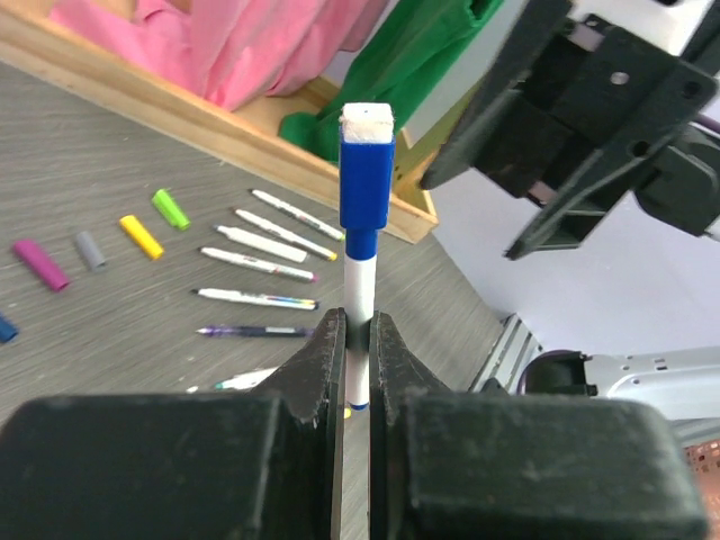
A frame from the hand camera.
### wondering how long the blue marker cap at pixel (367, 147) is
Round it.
0.04 meters

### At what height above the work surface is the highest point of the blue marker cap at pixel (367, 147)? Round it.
0.28 meters

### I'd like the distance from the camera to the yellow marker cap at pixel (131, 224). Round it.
0.37 meters

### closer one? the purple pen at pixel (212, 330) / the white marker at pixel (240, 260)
the purple pen

